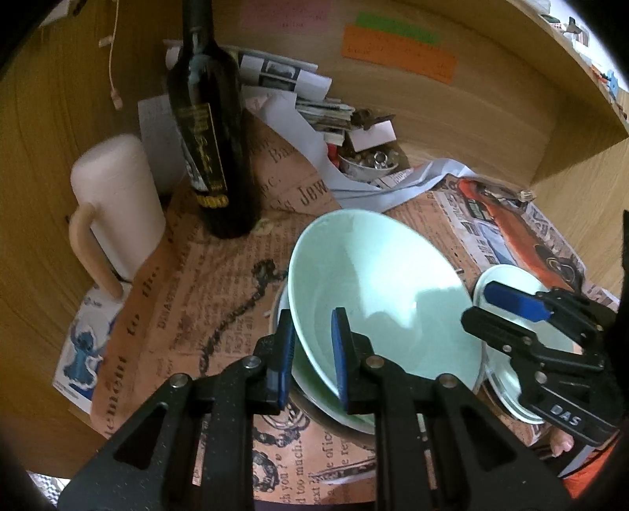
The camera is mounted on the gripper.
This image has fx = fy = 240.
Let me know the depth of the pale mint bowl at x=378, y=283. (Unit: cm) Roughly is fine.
17 cm
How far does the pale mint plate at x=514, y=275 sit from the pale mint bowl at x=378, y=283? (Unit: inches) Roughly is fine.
8 in
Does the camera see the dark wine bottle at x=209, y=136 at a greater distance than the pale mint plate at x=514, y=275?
nope
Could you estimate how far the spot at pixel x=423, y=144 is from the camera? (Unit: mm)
405 mm
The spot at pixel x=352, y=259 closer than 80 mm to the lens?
nope
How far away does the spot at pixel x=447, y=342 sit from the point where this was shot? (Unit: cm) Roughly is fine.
14 cm
